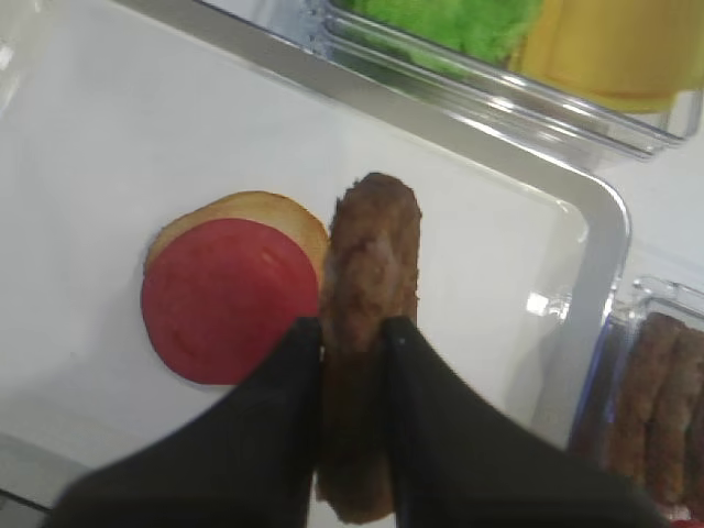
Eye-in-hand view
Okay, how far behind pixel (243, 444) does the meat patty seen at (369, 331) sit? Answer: 4.3 centimetres farther.
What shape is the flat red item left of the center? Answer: It is a round, flat disc.
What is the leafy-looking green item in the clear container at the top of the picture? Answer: Lettuce
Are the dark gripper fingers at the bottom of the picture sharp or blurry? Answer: Blurry
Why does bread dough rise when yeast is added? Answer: Yeast feeds on sugars and gives off carbon dioxide gas, which makes bubbles in the dough.
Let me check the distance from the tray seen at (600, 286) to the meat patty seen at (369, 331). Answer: 23.6 centimetres
